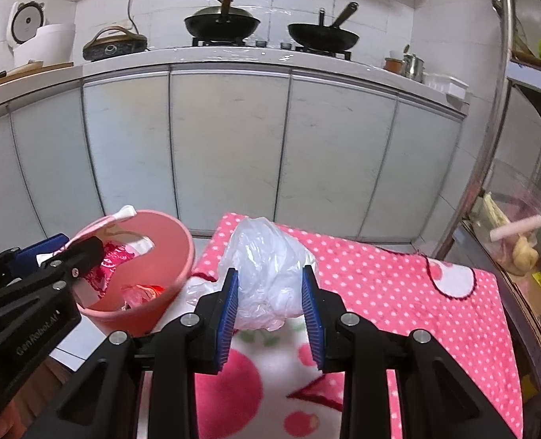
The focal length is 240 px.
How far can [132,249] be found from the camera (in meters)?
0.153

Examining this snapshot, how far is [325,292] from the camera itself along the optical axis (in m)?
0.097

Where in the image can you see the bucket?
(173, 279)

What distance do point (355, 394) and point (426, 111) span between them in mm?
1002

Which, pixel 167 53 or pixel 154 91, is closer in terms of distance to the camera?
pixel 167 53

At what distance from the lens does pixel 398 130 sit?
0.778 meters

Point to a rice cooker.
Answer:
(39, 38)

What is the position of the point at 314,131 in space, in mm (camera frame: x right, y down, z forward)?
(150, -298, 780)

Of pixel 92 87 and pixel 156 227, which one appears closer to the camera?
pixel 156 227

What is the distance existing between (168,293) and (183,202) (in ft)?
2.344

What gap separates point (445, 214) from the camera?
0.906 meters

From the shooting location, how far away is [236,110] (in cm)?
72.8

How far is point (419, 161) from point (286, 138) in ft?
1.863

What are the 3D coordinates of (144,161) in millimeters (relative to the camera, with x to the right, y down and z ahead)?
(-472, -216, 806)

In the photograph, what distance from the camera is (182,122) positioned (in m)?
0.737

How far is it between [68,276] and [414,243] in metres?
1.359

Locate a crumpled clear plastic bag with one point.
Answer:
(268, 267)

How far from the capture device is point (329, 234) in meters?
1.052

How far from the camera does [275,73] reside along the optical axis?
66.3 centimetres

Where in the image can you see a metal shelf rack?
(486, 148)

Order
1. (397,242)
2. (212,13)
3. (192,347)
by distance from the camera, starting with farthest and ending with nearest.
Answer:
1. (397,242)
2. (212,13)
3. (192,347)

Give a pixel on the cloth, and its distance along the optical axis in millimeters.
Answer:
(387,287), 309 millimeters
